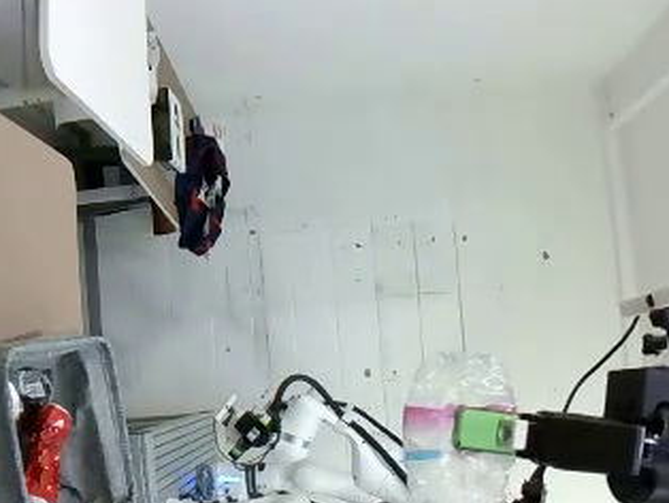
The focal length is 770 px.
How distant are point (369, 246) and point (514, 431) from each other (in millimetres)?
3231

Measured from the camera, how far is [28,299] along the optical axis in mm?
871

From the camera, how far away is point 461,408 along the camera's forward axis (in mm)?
428

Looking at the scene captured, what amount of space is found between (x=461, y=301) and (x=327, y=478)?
1642mm

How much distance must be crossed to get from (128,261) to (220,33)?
4.301 feet

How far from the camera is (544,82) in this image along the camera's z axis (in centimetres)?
363.5

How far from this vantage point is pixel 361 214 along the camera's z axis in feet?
12.054

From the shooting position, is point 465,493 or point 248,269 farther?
point 248,269

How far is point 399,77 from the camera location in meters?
3.556

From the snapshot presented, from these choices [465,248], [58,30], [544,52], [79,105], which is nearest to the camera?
[58,30]

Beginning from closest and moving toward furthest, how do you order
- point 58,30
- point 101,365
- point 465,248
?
point 101,365 → point 58,30 → point 465,248

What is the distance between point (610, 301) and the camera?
3.550 metres

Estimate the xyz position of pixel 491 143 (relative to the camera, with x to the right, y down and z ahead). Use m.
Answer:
(0.763, -0.528, 3.692)

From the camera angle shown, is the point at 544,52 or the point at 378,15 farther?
the point at 544,52

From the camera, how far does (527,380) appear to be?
351.7cm

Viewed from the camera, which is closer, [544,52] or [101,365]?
[101,365]

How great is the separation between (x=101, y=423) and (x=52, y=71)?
1.698 feet

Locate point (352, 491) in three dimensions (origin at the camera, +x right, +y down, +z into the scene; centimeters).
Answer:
(6.0, 67.5, 211.6)

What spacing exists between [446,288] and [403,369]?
427 mm

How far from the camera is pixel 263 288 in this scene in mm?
3649

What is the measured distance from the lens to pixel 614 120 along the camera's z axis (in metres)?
3.608

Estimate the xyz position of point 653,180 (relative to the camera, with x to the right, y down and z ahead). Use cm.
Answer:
(142.6, -34.4, 326.5)

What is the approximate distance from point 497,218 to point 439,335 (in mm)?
622
